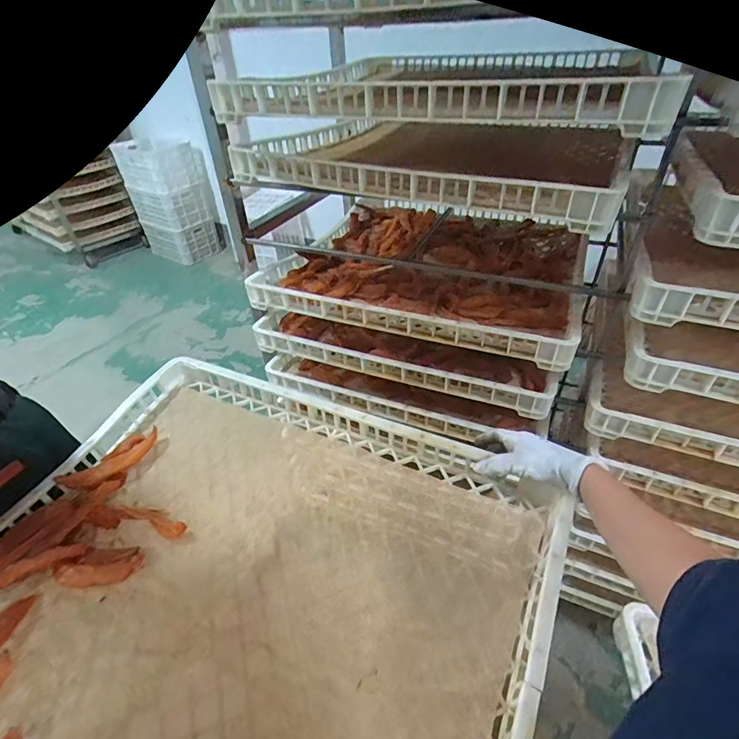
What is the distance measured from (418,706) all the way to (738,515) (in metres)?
0.696

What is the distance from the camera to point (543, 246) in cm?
113.9

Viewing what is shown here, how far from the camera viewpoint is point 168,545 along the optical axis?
55.1 centimetres

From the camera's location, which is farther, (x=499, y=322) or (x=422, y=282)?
(x=422, y=282)

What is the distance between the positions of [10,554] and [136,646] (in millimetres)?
246

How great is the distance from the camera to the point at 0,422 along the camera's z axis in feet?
1.924

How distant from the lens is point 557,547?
470 millimetres

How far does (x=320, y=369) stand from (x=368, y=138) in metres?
0.670

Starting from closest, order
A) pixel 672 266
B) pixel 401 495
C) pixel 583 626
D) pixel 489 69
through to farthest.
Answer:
pixel 401 495, pixel 672 266, pixel 489 69, pixel 583 626

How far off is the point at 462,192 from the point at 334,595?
0.587 m

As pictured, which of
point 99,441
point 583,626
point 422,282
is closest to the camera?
point 99,441

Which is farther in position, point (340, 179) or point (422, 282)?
point (422, 282)

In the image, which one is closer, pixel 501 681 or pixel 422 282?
pixel 501 681

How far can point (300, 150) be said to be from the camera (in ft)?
3.192

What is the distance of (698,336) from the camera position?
0.727 m

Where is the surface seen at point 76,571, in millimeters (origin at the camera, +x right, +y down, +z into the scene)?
(-367, 253, 532)

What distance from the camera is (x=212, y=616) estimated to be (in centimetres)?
46.7

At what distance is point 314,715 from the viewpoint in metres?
0.419

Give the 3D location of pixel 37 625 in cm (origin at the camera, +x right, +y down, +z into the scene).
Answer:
(-38.7, 29.7, 49.5)

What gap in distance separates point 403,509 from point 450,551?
0.080 meters

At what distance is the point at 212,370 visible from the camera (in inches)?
29.18

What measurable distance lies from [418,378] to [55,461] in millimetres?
646

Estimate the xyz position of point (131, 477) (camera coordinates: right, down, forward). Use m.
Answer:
(-0.369, 0.167, 0.659)
